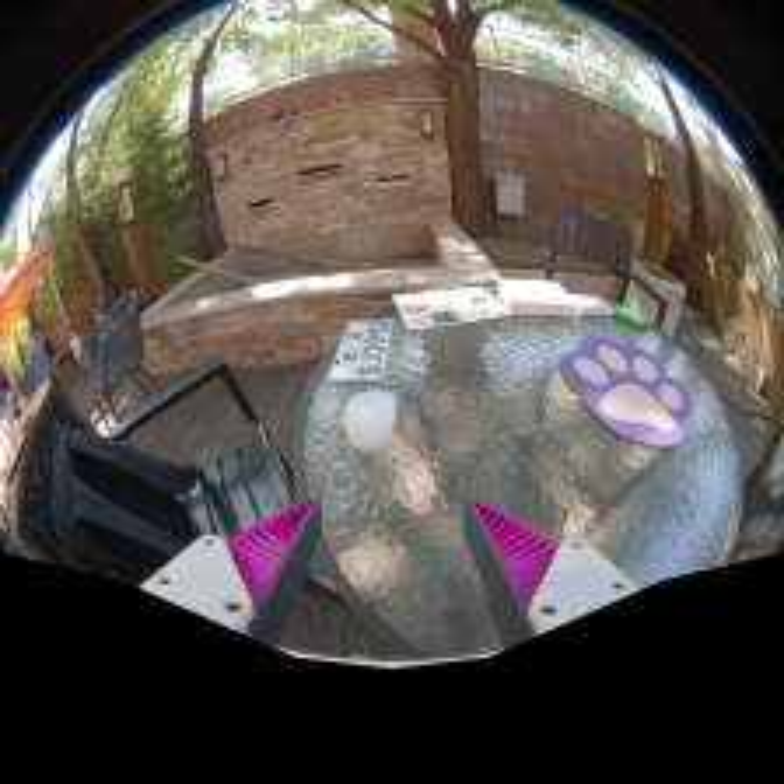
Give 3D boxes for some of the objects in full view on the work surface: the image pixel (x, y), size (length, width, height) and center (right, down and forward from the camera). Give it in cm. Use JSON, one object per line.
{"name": "white plastic cup", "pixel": [369, 414], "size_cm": [7.3, 5.7, 3.5], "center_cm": [-2.6, 3.3, 35.9]}

